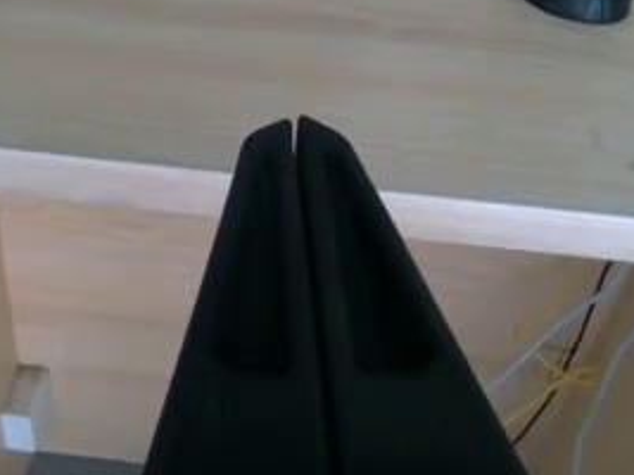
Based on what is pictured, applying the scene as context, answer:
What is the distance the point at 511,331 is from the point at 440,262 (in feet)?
0.491

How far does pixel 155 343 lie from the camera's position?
96.3 cm

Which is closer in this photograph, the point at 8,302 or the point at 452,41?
the point at 452,41

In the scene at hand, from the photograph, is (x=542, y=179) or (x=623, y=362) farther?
(x=623, y=362)

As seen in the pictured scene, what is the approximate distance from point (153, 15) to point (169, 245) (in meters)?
0.548

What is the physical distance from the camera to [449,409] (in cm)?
7.2

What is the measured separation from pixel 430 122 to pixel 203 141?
87mm

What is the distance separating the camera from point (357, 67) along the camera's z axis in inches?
12.47

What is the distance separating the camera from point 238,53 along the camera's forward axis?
313 mm

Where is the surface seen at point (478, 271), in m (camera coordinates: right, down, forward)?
(0.176, 0.039, 0.908)

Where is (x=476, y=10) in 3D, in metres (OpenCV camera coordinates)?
(0.073, -0.106, 0.366)

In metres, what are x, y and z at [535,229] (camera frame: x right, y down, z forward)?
(0.072, -0.003, 0.271)

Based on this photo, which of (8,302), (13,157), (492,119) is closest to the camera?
(13,157)

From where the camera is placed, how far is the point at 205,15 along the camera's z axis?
0.332 metres

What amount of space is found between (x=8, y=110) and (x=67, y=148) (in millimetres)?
31

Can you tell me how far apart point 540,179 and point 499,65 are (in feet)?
0.247

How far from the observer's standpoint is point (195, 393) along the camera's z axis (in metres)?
0.072

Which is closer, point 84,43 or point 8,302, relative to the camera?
point 84,43

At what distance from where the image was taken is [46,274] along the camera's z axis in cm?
87.3

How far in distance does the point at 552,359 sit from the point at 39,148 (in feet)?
2.779

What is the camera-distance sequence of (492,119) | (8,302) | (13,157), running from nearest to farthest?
(13,157) < (492,119) < (8,302)

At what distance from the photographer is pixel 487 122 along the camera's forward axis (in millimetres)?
300

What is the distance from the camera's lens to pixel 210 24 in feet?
1.075
